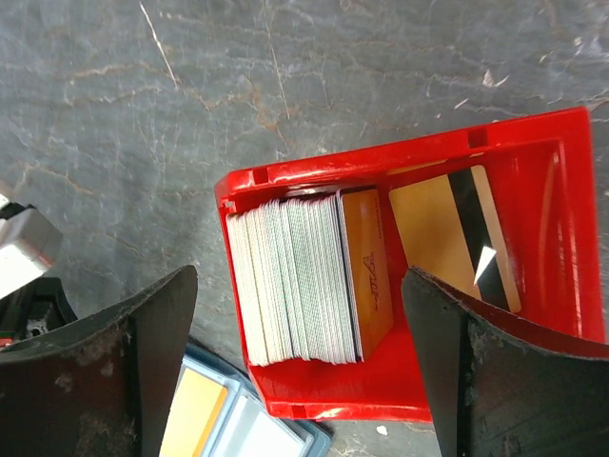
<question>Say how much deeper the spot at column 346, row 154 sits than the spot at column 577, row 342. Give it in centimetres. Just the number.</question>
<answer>8.3</answer>
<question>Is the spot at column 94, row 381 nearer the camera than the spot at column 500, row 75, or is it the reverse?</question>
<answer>spot at column 94, row 381</answer>
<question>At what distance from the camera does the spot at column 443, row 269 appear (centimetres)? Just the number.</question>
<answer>21.5</answer>
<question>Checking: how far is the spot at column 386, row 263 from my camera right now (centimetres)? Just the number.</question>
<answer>22.8</answer>
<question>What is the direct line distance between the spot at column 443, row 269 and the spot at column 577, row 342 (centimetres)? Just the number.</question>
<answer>14.4</answer>
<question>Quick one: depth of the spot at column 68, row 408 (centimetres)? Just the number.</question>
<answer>6.8</answer>
